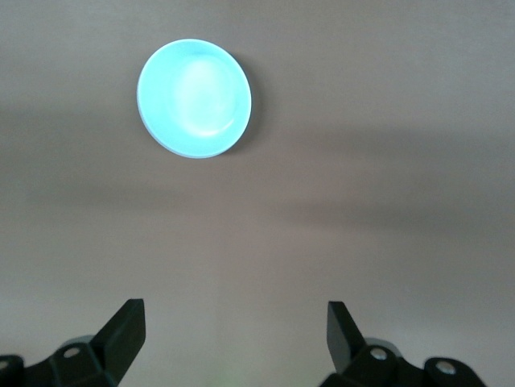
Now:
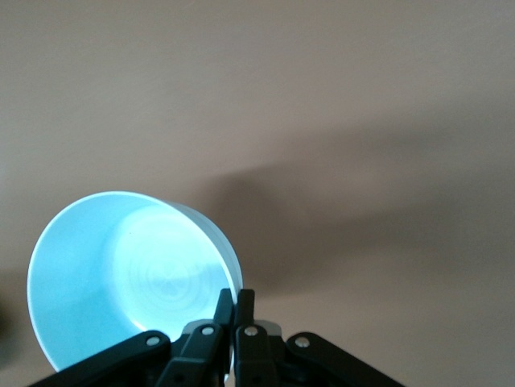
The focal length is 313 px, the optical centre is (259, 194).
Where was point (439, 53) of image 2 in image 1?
out of view
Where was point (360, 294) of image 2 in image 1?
[153, 164]
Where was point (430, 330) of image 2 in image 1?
[200, 201]
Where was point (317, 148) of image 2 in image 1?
[129, 45]
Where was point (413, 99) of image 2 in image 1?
[197, 24]
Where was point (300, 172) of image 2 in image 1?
[116, 60]
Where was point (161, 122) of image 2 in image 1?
out of view
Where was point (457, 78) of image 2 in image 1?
[228, 16]
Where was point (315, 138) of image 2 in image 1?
[128, 36]
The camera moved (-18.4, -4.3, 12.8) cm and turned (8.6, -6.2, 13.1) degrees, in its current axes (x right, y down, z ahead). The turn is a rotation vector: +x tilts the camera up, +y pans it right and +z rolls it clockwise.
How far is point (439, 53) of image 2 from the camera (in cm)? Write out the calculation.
In image 1: out of view, so can't triangulate
Estimated depth ≈ 23.2 cm
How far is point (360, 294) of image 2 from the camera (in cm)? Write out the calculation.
In image 1: (153, 164)
Lens distortion: small
Without the rotation = (153, 164) rotated by (-8.6, 6.2, -13.1) degrees = (191, 231)
Shift in x = 191 - 360 = -169 px
Pixels from centre = 191 - 259 = -68 px
Depth = (focal length · move right - pixels from centre · move ahead) / shift = (313 · (-18.4) - (-68) · 12.8) / (-169) = (-5759.2 - (-870.4)) / (-169) = -4888.8 / (-169) = 28.9 cm
